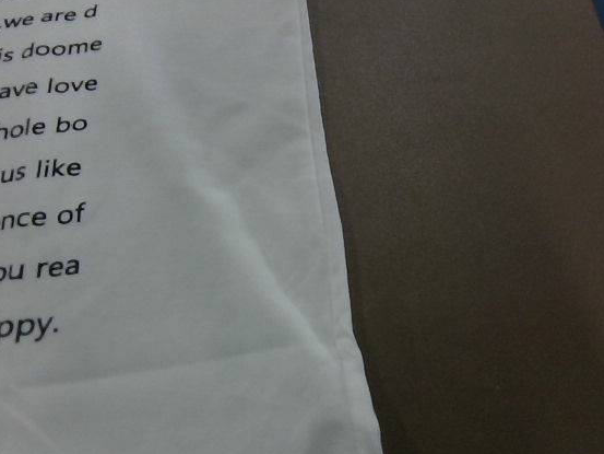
Question: depth from camera for the spot at pixel column 120, row 434
(Unit: cm) Round it. Return JSON.
Answer: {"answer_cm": 17}

Question: How distant is the spot at pixel column 146, row 263 from the spot at pixel column 437, row 120, in cm? Round it. Return JSON.
Answer: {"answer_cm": 14}

Question: Which one is more distant from the lens: the spot at pixel column 350, row 329 or the spot at pixel column 279, row 69? Return JSON.
Answer: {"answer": "spot at pixel column 279, row 69"}

Question: How far away from the viewer does the spot at pixel column 101, row 202 sit, in cm? Round it. Return JSON.
Answer: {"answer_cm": 21}

Question: Distance of the spot at pixel column 453, row 211 from the lens, in cm? Round it. Return JSON.
Answer: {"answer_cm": 21}

Question: How far does the spot at pixel column 146, row 263 lie from the point of view of this shot, in cm? Round it. Return JSON.
Answer: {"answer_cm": 20}

Question: Give me the range from the camera to the spot at pixel column 437, row 120. (Unit: cm) Round it. Return JSON.
Answer: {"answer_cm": 22}

